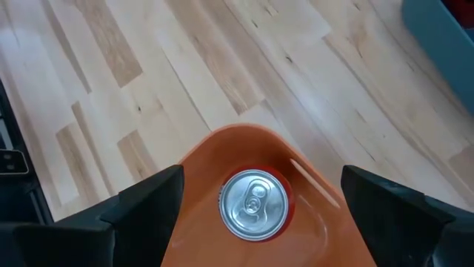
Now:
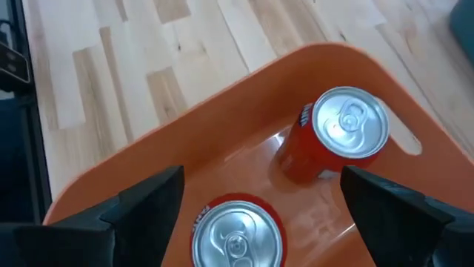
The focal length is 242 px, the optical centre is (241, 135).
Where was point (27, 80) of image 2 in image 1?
[26, 170]
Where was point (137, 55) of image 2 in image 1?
[106, 124]
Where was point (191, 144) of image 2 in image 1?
hidden
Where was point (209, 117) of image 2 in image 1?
hidden
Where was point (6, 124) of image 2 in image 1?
[22, 209]
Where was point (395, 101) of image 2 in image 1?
[303, 171]
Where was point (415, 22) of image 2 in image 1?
[365, 23]
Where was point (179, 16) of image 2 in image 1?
[133, 76]
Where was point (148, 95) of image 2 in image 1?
[122, 161]
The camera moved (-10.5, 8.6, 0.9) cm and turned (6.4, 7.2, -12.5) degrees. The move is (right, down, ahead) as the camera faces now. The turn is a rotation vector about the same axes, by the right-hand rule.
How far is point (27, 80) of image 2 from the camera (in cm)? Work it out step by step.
Match in image 1: (26, 170)
Lens distortion: small
With the camera's turn undone = (26, 170) rotated by (-6.4, -7.2, 12.5) degrees = (-45, 146)
Shift in x = -45 − 27 = -72 px
Pixels from centre = -45 − 241 = -286 px
Depth = (focal length × move right − pixels from centre × move ahead) / shift = (242 × (-10.5) − (-286) × 0.9) / (-72) = (-2541 − (-257.4)) / (-72) = -2283.6 / (-72) = 31.7 cm
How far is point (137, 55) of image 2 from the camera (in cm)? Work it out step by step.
Match in image 1: (106, 124)
Lens distortion: small
With the camera's turn undone = (106, 124) rotated by (-6.4, -7.2, 12.5) degrees = (67, 116)
Shift in x = 67 − 137 = -70 px
Pixels from centre = 67 − 241 = -174 px
Depth = (focal length × move right − pixels from centre × move ahead) / shift = (242 × (-10.5) − (-174) × 0.9) / (-70) = (-2541 − (-156.6)) / (-70) = -2384.4 / (-70) = 34.1 cm
